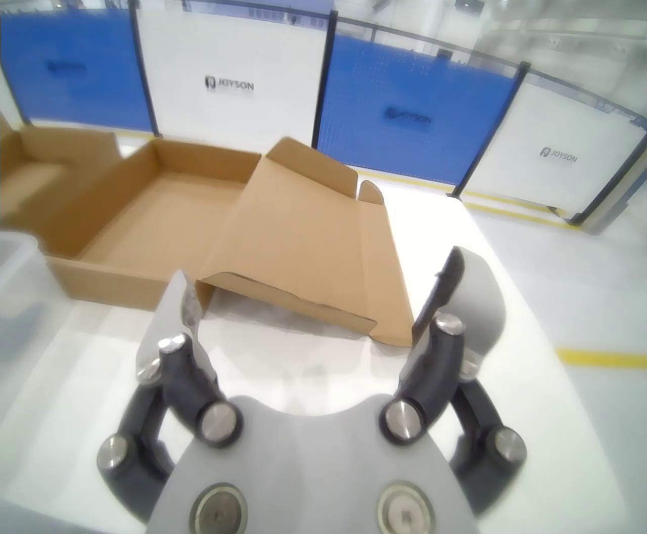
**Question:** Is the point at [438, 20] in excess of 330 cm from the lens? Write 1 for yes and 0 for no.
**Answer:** 0

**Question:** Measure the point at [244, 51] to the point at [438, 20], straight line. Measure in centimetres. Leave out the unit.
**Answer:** 144.5

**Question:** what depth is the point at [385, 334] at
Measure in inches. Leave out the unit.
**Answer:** 11.8

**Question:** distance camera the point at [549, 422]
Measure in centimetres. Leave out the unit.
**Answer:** 25.5

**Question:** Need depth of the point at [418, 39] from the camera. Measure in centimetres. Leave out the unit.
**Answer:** 165.9

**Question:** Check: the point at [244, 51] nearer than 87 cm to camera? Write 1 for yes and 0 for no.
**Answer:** 0

